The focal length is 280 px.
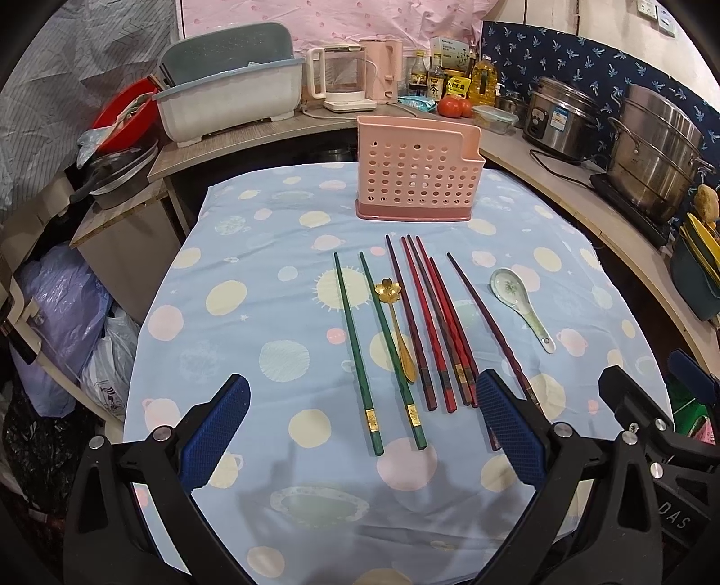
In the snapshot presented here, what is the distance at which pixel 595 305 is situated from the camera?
0.30m

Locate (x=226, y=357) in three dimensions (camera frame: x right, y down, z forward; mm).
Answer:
(-133, 65, 246)

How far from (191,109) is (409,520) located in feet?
2.72

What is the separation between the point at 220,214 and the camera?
0.42 m

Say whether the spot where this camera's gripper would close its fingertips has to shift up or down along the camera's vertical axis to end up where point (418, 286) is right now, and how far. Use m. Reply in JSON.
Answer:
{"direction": "up", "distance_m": 0.041}

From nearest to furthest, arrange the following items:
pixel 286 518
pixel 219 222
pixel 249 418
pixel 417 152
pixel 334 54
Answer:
pixel 286 518 → pixel 249 418 → pixel 417 152 → pixel 219 222 → pixel 334 54

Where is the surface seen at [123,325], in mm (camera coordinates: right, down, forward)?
(-801, 111, 678)

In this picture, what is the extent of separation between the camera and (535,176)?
51.3 cm

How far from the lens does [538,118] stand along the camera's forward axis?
0.62m

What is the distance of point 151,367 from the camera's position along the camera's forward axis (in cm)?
22.5

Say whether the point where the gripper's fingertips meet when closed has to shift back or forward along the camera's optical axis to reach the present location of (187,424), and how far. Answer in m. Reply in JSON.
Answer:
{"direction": "back", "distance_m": 0.062}

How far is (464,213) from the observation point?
0.41 metres

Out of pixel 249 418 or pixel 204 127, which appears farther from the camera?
pixel 204 127

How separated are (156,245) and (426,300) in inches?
28.99

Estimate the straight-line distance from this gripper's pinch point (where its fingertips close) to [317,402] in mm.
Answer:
116

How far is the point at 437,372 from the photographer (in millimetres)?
245

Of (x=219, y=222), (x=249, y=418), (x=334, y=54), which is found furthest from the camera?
(x=334, y=54)

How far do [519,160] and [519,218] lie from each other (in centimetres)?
28.1

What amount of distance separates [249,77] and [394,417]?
2.445ft

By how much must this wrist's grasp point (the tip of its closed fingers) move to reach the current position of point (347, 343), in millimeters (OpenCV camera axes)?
(-12, 15, 134)

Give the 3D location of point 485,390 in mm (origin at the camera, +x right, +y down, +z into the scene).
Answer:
(52, 41, 101)

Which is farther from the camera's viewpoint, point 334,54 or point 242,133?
point 334,54

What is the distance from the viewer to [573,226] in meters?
0.45

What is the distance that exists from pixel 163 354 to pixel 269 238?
0.21 m

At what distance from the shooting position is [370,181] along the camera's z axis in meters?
0.37

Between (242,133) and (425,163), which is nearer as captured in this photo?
(425,163)
